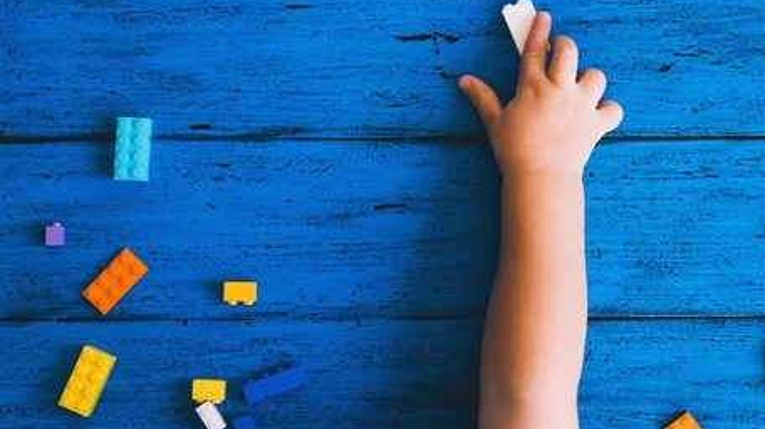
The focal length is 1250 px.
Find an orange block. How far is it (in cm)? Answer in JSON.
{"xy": [114, 282], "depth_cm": 60.7}
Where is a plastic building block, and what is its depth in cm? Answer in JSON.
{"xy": [88, 381], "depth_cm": 60.7}
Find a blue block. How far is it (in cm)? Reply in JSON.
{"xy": [133, 148], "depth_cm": 60.5}
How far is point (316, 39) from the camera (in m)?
0.612
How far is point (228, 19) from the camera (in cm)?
61.1
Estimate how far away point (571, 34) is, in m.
0.616
